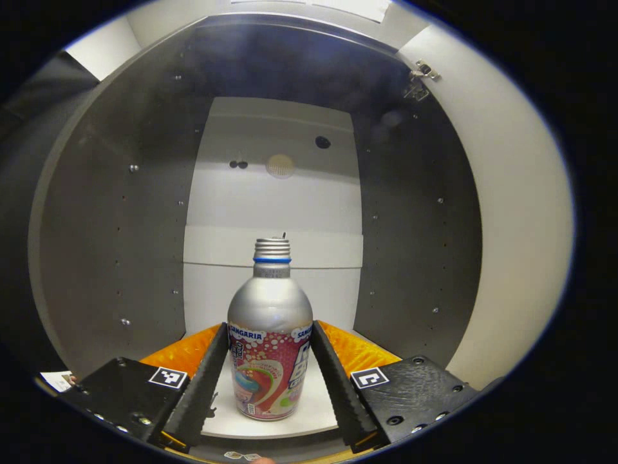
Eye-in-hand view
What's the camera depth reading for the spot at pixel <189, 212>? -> 0.307 m
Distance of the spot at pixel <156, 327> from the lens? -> 0.171 m
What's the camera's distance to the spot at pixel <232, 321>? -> 0.114 m
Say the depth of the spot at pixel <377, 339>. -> 0.304 m
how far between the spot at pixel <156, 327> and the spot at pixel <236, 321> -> 0.161 m
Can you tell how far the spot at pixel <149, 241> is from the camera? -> 0.173 m
